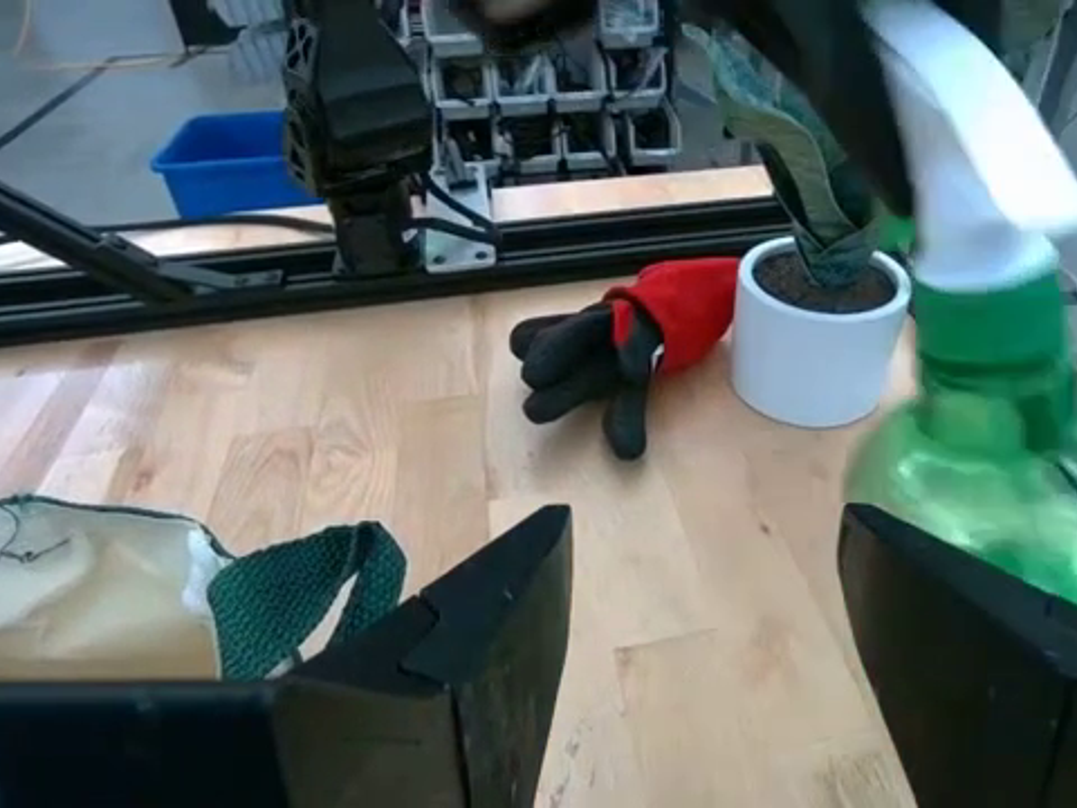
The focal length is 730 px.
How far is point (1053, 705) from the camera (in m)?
0.060
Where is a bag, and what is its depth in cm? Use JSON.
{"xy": [106, 638], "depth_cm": 17.3}
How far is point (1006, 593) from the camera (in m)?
0.075
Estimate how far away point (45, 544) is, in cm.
18.2
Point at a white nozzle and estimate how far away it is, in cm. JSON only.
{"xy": [1004, 200], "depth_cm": 12.7}
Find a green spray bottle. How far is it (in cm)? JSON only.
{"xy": [1019, 461], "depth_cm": 16.6}
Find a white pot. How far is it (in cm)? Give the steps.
Pixel: (811, 355)
Opposite edges: (734, 322), (891, 349)
Size in the image = sqrt((891 - 734)**2 + (349 - 322)**2) = 159 px
True size ~ 8.6 cm
Depth = focal length * true size / size in the image = 730 * 8.6 / 159 = 39.5 cm
